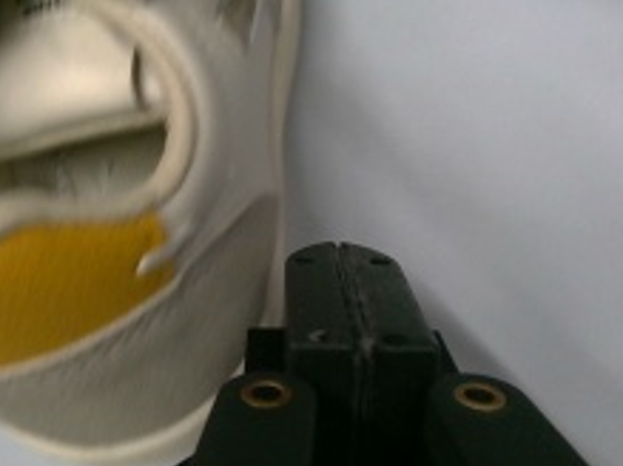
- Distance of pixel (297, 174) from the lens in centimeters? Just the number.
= 14.7
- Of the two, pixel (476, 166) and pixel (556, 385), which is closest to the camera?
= pixel (556, 385)
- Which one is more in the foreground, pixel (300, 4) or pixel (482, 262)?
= pixel (482, 262)
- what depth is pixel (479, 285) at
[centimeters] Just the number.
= 13.1
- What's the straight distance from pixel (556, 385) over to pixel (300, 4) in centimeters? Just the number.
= 11.2
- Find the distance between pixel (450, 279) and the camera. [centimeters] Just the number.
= 13.2
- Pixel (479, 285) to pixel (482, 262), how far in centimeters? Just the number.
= 0.5
